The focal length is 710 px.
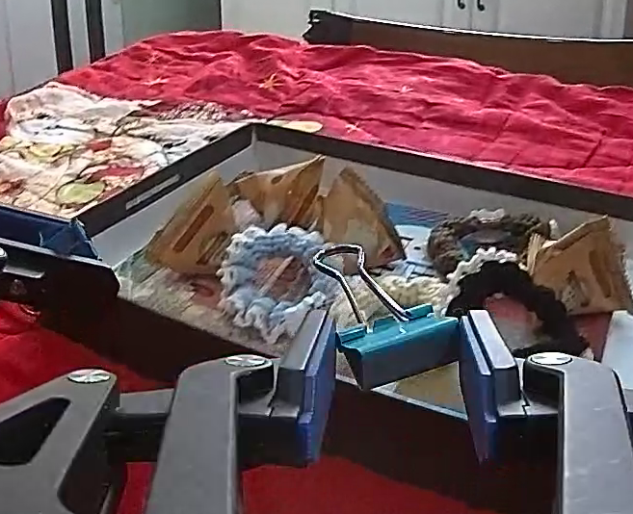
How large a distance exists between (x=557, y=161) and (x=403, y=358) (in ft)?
1.413

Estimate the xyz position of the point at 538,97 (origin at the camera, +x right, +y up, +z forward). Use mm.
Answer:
(208, 148, 642)

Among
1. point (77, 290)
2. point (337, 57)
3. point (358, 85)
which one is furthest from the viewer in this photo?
point (337, 57)

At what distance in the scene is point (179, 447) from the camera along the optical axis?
0.077m

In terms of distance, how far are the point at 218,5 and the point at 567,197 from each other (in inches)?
88.01

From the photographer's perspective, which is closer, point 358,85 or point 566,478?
point 566,478

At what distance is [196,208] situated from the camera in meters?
0.378

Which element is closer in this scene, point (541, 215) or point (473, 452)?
point (473, 452)

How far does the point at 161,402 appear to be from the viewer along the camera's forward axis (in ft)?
0.311

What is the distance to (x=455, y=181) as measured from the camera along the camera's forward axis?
0.440 m

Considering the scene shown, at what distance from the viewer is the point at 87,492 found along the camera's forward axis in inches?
2.95

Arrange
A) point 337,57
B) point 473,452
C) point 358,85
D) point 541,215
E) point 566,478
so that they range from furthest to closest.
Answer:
point 337,57, point 358,85, point 541,215, point 473,452, point 566,478

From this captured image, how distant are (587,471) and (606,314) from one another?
0.299 metres

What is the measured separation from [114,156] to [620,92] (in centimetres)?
46.8

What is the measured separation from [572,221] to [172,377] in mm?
245

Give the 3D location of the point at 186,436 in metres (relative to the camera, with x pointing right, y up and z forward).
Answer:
(-0.015, -0.021, 0.079)

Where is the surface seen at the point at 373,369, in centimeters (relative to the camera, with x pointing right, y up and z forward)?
(1.0, -2.1, 13.1)

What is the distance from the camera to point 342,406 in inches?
10.62

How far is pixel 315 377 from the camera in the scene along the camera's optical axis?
103mm

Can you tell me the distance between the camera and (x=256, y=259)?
0.366 meters

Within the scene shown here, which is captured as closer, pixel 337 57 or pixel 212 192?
pixel 212 192

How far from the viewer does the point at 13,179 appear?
51.9cm

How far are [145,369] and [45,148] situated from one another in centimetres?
31.8
